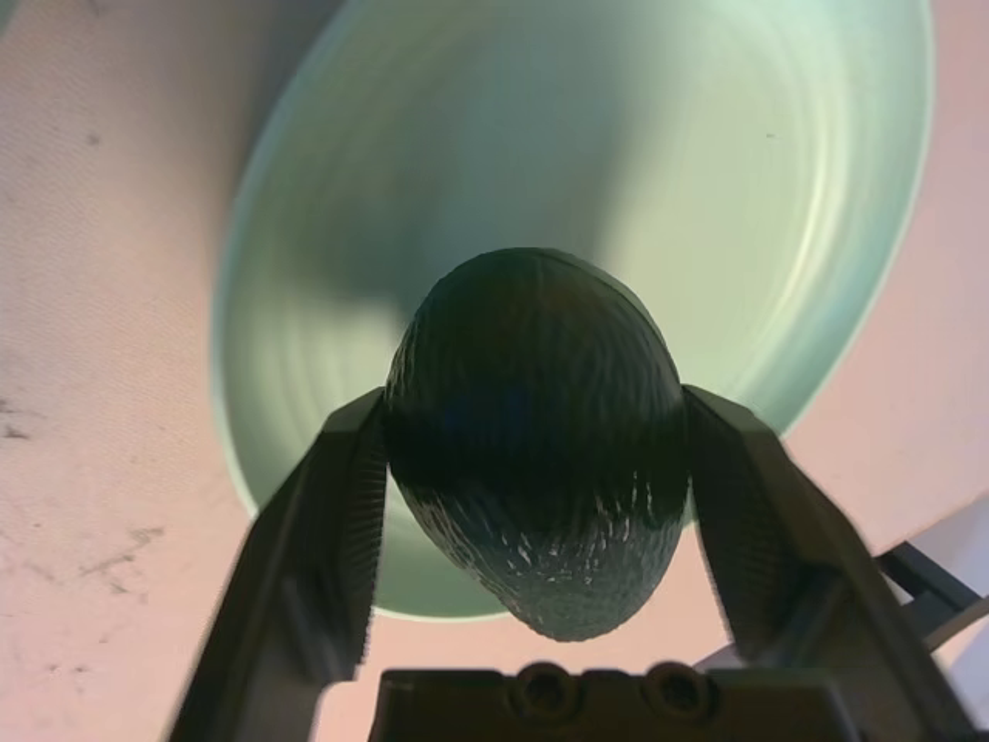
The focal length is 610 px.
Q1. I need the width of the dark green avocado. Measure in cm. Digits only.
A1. 6.3

